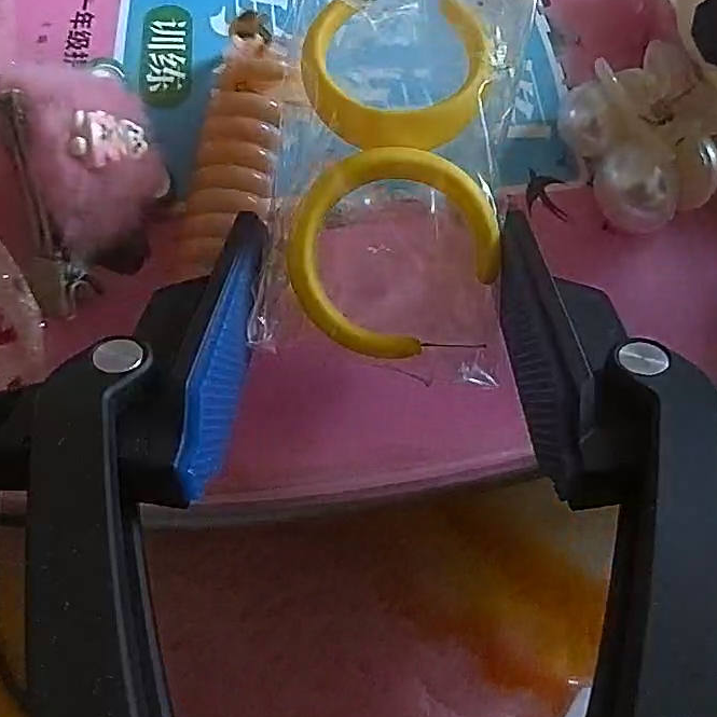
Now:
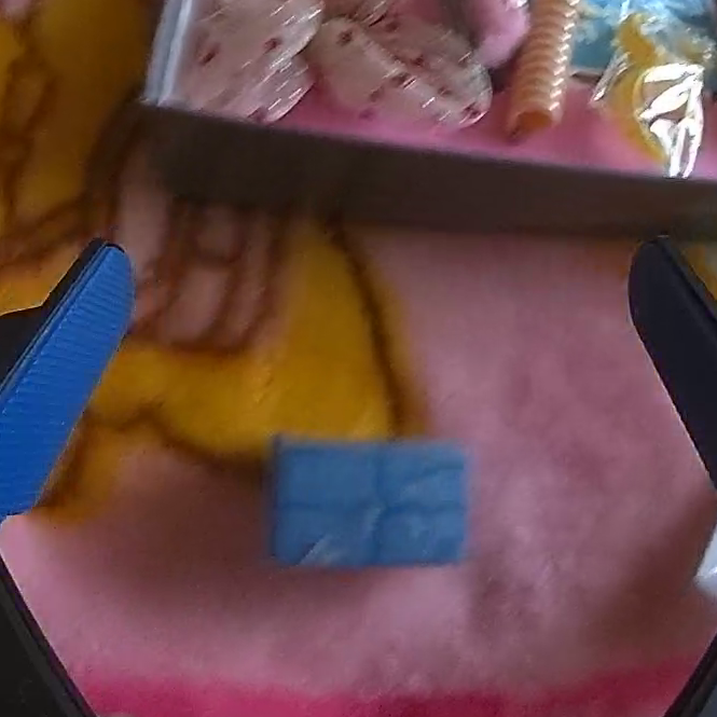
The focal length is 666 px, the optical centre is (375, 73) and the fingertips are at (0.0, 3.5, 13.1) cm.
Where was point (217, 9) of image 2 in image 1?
out of view
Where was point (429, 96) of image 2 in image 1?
out of view
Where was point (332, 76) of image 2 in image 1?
out of view
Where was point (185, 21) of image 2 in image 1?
out of view
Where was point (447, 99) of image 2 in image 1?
[0, 353]
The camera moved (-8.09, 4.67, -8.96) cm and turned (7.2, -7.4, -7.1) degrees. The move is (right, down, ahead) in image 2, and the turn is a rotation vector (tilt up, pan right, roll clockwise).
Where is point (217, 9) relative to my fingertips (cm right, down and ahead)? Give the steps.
Same point in image 1: out of view, so can't triangulate
Depth by eye ≈ 19.1 cm
Right of the camera = (x - centre x) × depth / focal length = (217 - 375) × 19.1 / 666 = -4.5 cm
Down from the camera = (y - centre y) × depth / focal length = (9 - 73) × 19.1 / 666 = -1.8 cm
Offset = (right, down, depth) - fingertips = (-4.5, -1.8, 19.1) - (0.0, 3.5, 13.1) = (-4.5, -5.3, 6.0) cm
Would closing now pinch that exact spot? no
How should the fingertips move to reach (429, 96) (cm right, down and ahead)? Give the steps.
Same point in image 1: out of view, so can't triangulate
Depth by eye ≈ 18.4 cm
Right of the camera = (x - centre x) × depth / focal length = (429 - 375) × 18.4 / 666 = 1.5 cm
Down from the camera = (y - centre y) × depth / focal length = (96 - 73) × 18.4 / 666 = 0.6 cm
Offset = (right, down, depth) - fingertips = (1.5, 0.6, 18.4) - (0.0, 3.5, 13.1) = (1.5, -2.9, 5.3) cm
Would closing now pinch that exact spot? no
